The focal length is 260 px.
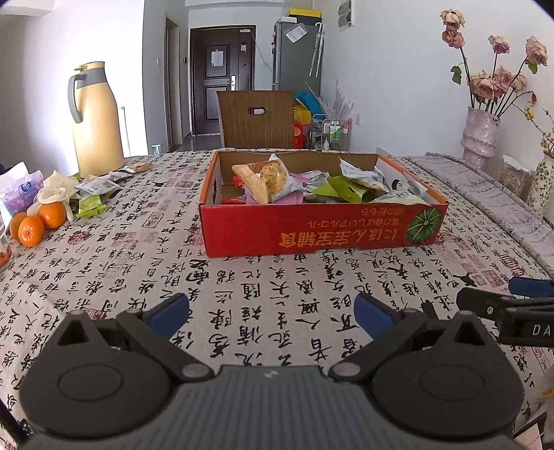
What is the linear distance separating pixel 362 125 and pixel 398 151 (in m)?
0.576

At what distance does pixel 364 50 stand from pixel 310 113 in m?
1.029

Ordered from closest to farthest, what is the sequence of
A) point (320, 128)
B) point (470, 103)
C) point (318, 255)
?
point (318, 255) → point (470, 103) → point (320, 128)

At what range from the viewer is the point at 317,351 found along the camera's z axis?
20.0 cm

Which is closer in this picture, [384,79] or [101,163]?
[101,163]

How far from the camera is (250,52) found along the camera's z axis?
3.823m

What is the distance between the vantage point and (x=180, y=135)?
3.626 m

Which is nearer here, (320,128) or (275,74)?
(320,128)

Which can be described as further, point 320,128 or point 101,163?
point 320,128

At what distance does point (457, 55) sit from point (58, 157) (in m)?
3.861

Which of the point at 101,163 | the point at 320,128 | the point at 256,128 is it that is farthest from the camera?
the point at 320,128

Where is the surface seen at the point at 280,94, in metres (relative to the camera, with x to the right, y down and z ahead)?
(0.044, -0.708, 1.202)

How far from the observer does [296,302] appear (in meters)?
0.248

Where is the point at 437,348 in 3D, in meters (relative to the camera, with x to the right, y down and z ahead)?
(0.049, 0.035, 0.060)

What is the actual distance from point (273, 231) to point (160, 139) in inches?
127.06

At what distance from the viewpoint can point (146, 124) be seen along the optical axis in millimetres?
2456

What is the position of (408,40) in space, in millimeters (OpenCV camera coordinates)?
(770, -1081, 1011)

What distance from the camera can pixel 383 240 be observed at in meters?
0.318

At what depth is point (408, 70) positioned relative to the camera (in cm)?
109.4

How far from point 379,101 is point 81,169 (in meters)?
1.724

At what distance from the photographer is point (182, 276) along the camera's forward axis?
27.4 cm

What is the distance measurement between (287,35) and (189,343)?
325.6 centimetres

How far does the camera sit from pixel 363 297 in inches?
4.90
